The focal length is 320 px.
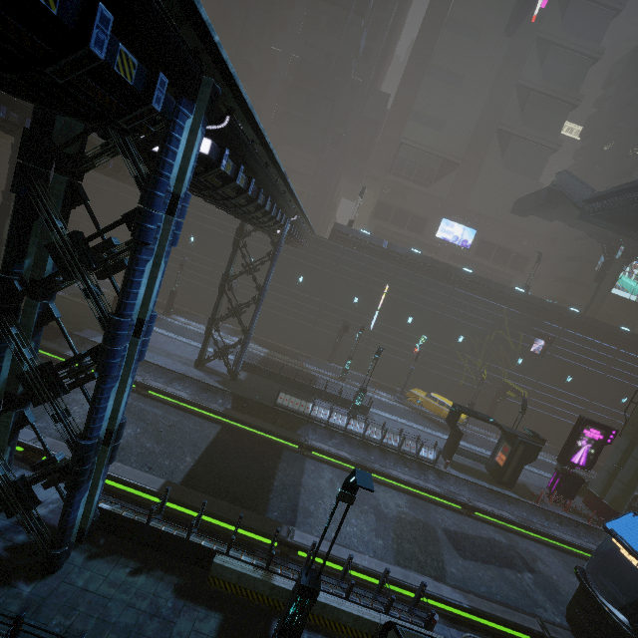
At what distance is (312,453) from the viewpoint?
18.3 meters

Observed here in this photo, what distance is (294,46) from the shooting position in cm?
4394

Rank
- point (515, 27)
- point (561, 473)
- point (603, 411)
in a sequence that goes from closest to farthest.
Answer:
point (561, 473)
point (603, 411)
point (515, 27)

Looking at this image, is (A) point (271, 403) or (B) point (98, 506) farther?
(A) point (271, 403)

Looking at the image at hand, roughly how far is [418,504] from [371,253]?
23.1 metres

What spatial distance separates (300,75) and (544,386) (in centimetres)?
4736

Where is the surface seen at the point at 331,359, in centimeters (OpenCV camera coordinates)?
(131, 425, 3359)

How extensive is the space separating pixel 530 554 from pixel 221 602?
16.9m

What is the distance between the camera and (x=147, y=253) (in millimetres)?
6707

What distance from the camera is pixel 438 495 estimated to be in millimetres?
18375

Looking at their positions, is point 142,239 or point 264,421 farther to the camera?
point 264,421

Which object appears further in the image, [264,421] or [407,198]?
[407,198]

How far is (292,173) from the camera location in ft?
150

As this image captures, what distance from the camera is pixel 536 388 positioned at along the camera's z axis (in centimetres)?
3359

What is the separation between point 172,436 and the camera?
51.8 feet

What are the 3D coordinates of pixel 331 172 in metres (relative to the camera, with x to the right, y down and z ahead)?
(1.79, -20.97, 45.81)

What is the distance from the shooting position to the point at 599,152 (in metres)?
48.8

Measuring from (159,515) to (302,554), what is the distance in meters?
5.41

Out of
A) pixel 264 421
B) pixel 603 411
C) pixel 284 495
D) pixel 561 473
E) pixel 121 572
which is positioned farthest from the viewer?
pixel 603 411

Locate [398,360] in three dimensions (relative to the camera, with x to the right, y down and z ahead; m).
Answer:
(8.44, 4.41, 33.97)

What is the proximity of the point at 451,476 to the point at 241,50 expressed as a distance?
5281 cm

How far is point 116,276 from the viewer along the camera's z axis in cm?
3450

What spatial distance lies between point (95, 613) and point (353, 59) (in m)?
52.8
